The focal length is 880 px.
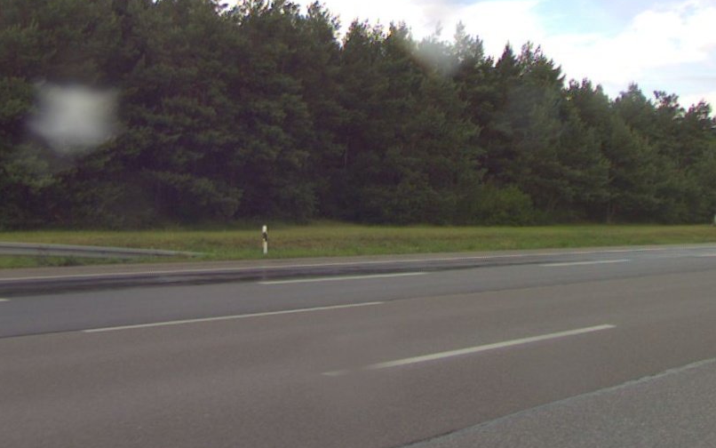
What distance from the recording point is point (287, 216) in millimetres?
51444

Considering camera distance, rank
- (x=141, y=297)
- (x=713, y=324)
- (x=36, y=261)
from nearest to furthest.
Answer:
(x=713, y=324) < (x=141, y=297) < (x=36, y=261)

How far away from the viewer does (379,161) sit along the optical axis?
195ft

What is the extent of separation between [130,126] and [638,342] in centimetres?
3054

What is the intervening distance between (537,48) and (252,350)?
248ft

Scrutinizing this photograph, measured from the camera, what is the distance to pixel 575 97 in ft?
265

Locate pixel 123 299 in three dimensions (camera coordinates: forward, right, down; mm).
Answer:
(13766, -3729, 1169)

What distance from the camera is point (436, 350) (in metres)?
9.60

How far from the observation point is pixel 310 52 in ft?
176

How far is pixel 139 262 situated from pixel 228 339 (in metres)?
14.0

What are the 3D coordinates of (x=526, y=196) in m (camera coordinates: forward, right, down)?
(66.31, 11.50, -1.86)

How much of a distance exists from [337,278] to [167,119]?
22.0m

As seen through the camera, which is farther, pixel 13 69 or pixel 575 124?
pixel 575 124

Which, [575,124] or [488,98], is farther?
[488,98]

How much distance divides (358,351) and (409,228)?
125ft

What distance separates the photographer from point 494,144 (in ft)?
226

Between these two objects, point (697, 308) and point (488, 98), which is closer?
point (697, 308)

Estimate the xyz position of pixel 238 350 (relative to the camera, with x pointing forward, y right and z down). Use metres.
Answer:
(9.12, -1.24, 1.27)

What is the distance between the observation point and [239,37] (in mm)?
44017

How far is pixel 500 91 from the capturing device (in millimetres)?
69127

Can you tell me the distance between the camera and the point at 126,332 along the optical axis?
10.1 metres

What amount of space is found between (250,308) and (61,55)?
2815 centimetres

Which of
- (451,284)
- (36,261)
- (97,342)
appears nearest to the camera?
(97,342)
